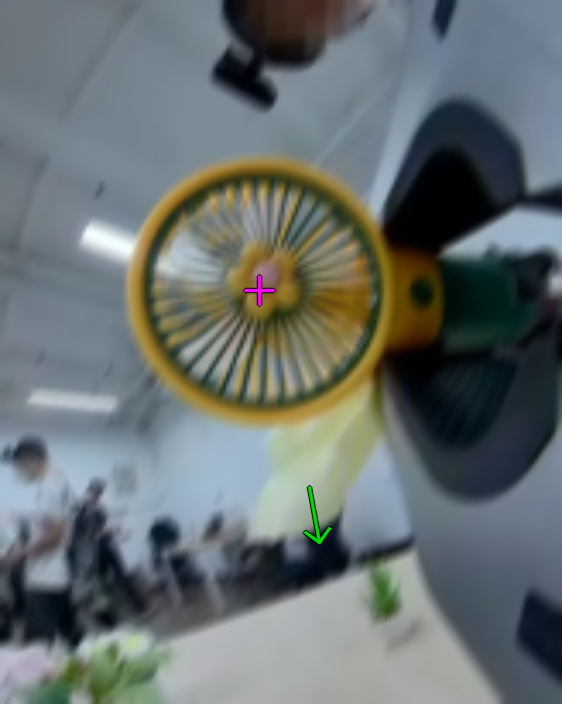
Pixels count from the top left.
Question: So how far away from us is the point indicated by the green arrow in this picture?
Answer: ~1.90 m.

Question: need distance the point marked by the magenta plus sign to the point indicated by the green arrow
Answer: ~2.42 m.

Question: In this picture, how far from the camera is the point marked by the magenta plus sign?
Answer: ~0.06 m.

